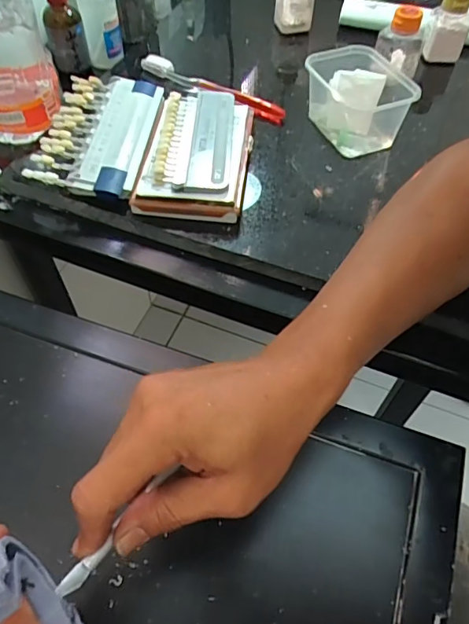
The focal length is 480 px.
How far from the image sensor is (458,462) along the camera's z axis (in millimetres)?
375

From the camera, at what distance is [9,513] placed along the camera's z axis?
347mm

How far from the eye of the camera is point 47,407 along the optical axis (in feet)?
1.301

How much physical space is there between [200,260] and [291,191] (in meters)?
0.108

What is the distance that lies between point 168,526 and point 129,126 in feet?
1.242

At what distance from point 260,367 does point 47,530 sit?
20.5 centimetres

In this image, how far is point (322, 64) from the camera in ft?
1.598

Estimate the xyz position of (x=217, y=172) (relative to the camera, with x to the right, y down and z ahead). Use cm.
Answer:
(-1.5, -12.1, 41.7)

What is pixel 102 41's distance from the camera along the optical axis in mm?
576

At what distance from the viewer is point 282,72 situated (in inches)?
26.72

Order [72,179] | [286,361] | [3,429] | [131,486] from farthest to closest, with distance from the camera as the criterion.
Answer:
[72,179], [3,429], [286,361], [131,486]

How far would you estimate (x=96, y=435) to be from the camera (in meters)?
0.383

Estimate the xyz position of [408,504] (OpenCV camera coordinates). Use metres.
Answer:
(0.131, 0.144, 0.361)

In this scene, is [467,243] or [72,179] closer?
[467,243]

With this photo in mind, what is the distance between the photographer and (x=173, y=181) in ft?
1.385

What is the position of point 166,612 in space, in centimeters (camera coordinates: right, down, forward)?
(-4.5, 19.8, 31.7)

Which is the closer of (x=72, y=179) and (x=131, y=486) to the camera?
(x=131, y=486)

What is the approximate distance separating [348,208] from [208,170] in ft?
0.426

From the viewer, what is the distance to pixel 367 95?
0.489m

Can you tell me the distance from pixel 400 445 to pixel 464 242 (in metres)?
0.167

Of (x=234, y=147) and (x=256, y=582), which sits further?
(x=234, y=147)

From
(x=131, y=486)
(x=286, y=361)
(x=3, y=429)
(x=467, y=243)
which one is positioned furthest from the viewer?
(x=3, y=429)

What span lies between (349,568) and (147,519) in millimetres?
167
